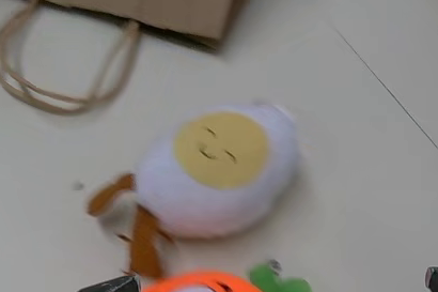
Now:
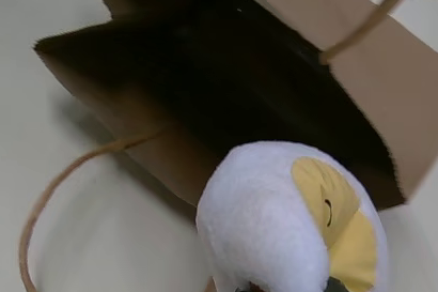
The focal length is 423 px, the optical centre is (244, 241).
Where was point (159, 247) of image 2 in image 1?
[63, 38]
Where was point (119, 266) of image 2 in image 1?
[35, 57]
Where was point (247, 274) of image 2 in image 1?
moved
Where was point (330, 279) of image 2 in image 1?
on the gripper
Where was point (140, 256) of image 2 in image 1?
[50, 47]
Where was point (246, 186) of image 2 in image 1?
moved
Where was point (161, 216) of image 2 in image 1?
[60, 18]
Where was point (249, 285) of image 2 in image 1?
on the gripper
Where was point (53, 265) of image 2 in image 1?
out of view
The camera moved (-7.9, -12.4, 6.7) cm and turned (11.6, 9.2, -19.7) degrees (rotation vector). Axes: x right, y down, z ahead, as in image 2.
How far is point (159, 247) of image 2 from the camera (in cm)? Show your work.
Same point in image 1: (63, 38)
Lens distortion: small
With the camera's turn undone = (63, 38) rotated by (-11.6, -9.2, 19.7) degrees = (64, 66)
Parallax in y = 66 - 247 = -181 px
Pixels from centre = 66 - 241 = -175 px
Depth = (focal length * move down - pixels from centre * move ahead) / parallax = (423 * (-12.4) - (-175) * 6.7) / (-181) = (-5245.2 - (-1172.5)) / (-181) = -4072.7 / (-181) = 22.5 cm
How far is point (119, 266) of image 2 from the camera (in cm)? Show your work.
Same point in image 1: (35, 57)
Lens distortion: small
With the camera's turn undone = (35, 57) rotated by (-11.6, -9.2, 19.7) degrees = (29, 71)
Parallax in y = 71 - 266 = -195 px
Pixels from centre = 71 - 241 = -170 px
Depth = (focal length * move down - pixels from centre * move ahead) / parallax = (423 * (-12.4) - (-170) * 6.7) / (-195) = (-5245.2 - (-1139)) / (-195) = -4106.2 / (-195) = 21.1 cm
